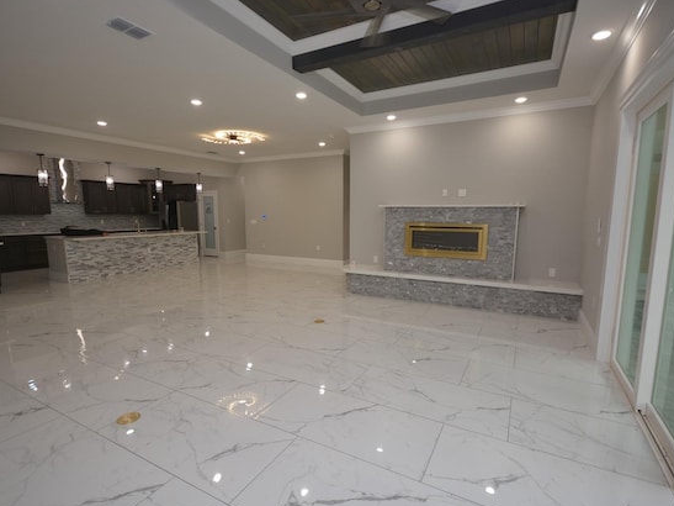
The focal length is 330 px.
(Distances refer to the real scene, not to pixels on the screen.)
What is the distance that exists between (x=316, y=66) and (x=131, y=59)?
182 cm

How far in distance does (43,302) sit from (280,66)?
5.12 meters

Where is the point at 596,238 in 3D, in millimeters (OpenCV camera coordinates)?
(2699, -146, 3364)

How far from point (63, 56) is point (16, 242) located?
7104mm

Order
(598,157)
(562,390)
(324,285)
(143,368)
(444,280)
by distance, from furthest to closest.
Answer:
(324,285) → (444,280) → (598,157) → (143,368) → (562,390)

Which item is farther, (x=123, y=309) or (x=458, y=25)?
(x=123, y=309)

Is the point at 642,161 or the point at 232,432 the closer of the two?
the point at 232,432

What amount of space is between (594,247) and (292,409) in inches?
137

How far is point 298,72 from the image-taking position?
367cm

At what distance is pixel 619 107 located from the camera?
2.81 m

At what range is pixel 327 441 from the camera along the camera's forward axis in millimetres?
2012

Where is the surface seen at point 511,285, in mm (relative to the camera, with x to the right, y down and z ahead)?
(2336, 436, 4350)

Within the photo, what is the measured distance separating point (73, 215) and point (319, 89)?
8.78 m

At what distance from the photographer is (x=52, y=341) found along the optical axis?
3.67 m

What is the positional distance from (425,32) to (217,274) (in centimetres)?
634

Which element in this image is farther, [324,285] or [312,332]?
[324,285]

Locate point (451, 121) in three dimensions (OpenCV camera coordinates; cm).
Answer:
(175, -200, 498)

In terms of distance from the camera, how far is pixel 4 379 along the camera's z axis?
9.27 feet

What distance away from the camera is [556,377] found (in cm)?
275

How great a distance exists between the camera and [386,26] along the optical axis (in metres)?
3.14

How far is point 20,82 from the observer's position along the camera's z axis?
385 cm

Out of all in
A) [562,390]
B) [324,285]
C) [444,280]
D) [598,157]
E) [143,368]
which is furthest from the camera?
[324,285]

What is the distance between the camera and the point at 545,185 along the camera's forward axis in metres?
4.49
